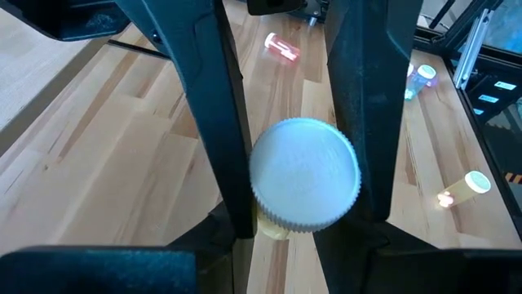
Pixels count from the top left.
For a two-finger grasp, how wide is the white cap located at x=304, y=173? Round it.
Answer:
3 centimeters
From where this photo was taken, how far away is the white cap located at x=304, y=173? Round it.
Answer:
7 centimeters
